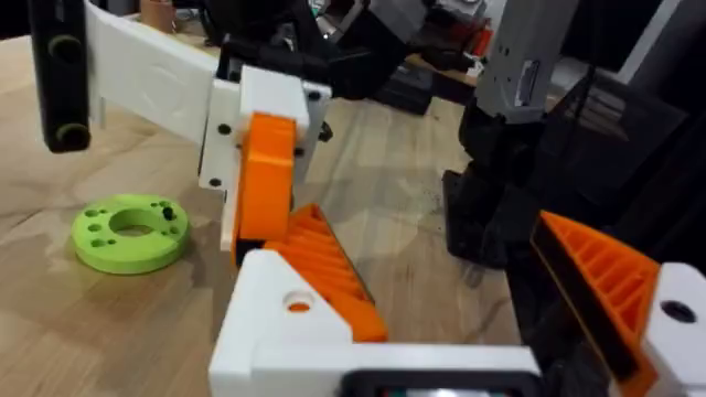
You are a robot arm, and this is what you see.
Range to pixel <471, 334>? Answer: around 14.0 inches
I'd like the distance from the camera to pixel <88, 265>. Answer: around 12.2 inches
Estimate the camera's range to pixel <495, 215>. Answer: around 18.8 inches
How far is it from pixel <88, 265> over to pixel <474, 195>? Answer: around 15.3 inches
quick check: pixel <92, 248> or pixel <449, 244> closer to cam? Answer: pixel <92, 248>
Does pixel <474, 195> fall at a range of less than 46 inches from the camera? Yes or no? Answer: yes
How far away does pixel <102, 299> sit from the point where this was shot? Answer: around 11.4 inches
